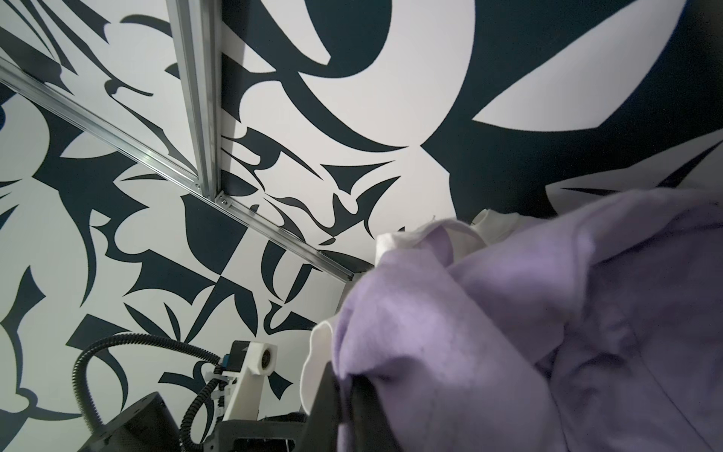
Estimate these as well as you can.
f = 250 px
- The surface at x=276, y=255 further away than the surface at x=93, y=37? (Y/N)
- Y
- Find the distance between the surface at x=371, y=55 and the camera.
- Estimated at 8.3 inches.
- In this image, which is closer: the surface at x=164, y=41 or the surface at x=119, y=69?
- the surface at x=164, y=41
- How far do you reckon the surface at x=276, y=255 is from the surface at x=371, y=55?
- 21.4 inches or so.
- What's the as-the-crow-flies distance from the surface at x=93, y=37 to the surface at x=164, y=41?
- approx 5.0 inches
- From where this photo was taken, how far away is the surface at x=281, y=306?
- Close to 25.6 inches.
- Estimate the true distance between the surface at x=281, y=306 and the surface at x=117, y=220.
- Roughly 15.6 inches in a straight line.
